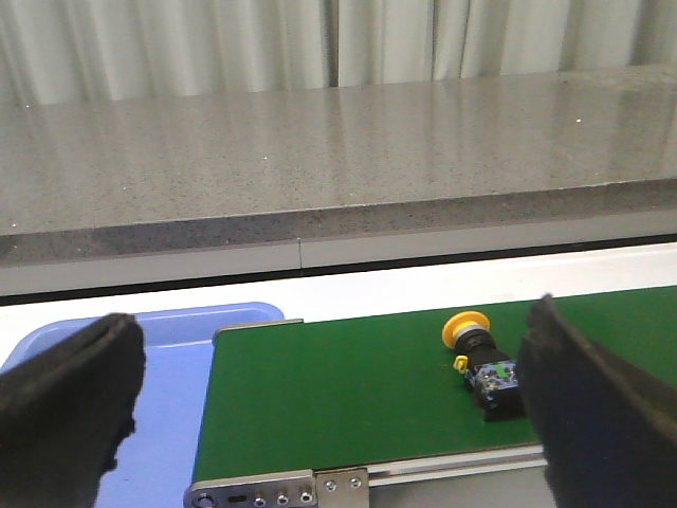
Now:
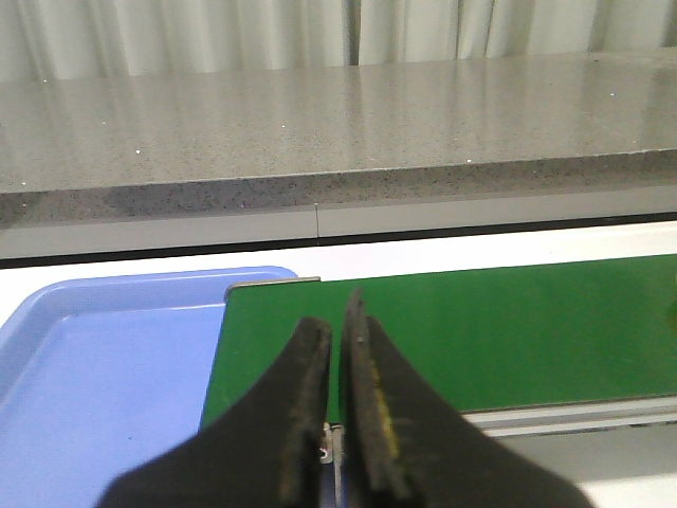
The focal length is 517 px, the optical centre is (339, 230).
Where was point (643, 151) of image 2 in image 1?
[605, 184]
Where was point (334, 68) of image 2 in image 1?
[315, 90]
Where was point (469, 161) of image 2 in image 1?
[442, 196]
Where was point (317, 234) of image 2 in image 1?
[300, 265]
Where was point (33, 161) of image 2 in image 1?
[21, 199]
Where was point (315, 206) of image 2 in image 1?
[298, 241]
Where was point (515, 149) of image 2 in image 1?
[486, 182]
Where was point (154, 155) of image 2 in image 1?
[141, 191]
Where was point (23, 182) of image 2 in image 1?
[14, 224]
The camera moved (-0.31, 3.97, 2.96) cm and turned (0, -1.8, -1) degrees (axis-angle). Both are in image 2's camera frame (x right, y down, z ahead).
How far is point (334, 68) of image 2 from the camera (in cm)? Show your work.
In image 1: (315, 90)
Lens distortion: small
Corrected for the turn = (315, 90) rotated by (0, 1.8, 1) degrees = (334, 90)
Parallax in y = 90 − 68 = 22 px
Pixels from centre = 90 − 230 = -140 px
Depth = (focal length × move down − pixels from centre × move ahead) ÷ parallax = (517 × 3.97 − (-140) × 2.96) ÷ 22 = (2052.49 − (-414.4)) ÷ 22 = 2466.89 ÷ 22 = 112.1 cm
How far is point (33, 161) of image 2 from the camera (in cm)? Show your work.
In image 1: (21, 199)
Lens distortion: small
Corrected for the turn = (21, 199) rotated by (0, 1.8, 1) degrees = (44, 194)
Parallax in y = 194 − 161 = 33 px
Pixels from centre = 194 − 230 = -36 px
Depth = (focal length × move down − pixels from centre × move ahead) ÷ parallax = (517 × 3.97 − (-36) × 2.96) ÷ 33 = (2052.49 − (-106.56)) ÷ 33 = 2159.05 ÷ 33 = 65.4 cm
